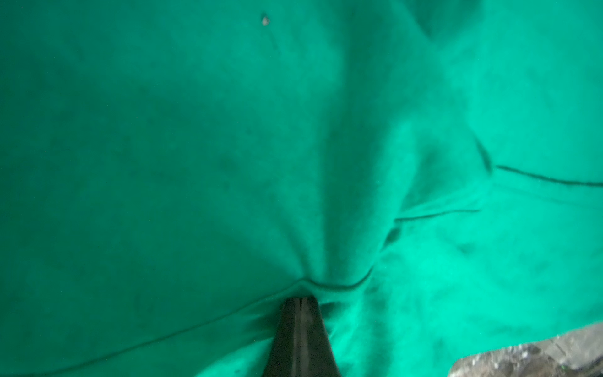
Q1. The point at (254, 321): less than 60 mm from camera? True or false?
A1. False.

Q2. How far does the camera sit from the point at (139, 352)? Use a full sentence.
A2. In this image, the depth of the point at (139, 352) is roughly 79 mm.

Q3. Can you see whether the point at (519, 107) or the point at (280, 360) is farther from the camera? Use a full sentence.
A3. Of the point at (519, 107) and the point at (280, 360), the camera is farther from the point at (519, 107).

Q4. How far does the point at (239, 174) lie from the point of view of this shot? Use a full sentence.
A4. Relative to the camera, the point at (239, 174) sits at a depth of 77 mm.

Q5. Does the point at (181, 113) fall at a range of less than 200 mm from the camera? True or false?
A5. True.

Q6. Estimate how far from the lens the point at (123, 239) is. Use a full sentence.
A6. The photo places the point at (123, 239) at a depth of 75 mm.

